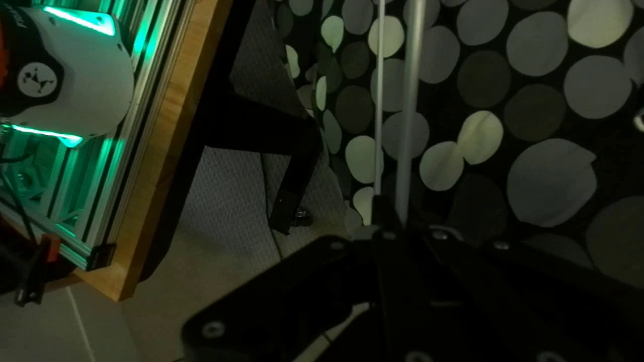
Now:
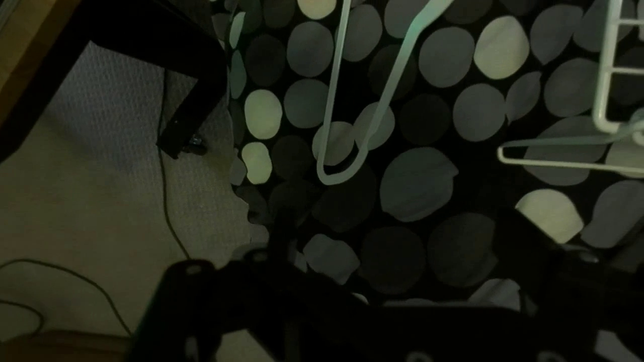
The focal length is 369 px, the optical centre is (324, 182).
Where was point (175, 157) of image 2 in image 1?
[286, 233]
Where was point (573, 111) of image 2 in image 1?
out of view
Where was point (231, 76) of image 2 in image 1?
[326, 135]
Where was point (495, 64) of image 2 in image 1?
[597, 32]
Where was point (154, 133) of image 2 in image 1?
[264, 217]
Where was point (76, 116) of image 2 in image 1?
[200, 219]
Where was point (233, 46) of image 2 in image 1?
[322, 108]
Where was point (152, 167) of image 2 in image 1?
[268, 248]
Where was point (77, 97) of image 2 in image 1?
[198, 203]
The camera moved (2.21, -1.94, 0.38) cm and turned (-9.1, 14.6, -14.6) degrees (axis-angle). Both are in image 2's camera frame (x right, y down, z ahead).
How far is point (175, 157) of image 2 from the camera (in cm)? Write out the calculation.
Same point in image 1: (286, 233)
Lens distortion: small
Without the rotation = (286, 233) rotated by (9.1, -14.6, 14.6) degrees = (183, 151)
Disparity in x = 183 - 175 = 8 px, too small to triangulate
Estimated depth ≈ 113.6 cm
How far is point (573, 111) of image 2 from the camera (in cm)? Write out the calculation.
Same point in image 1: out of view, so can't triangulate
Estimated depth ≈ 36.9 cm
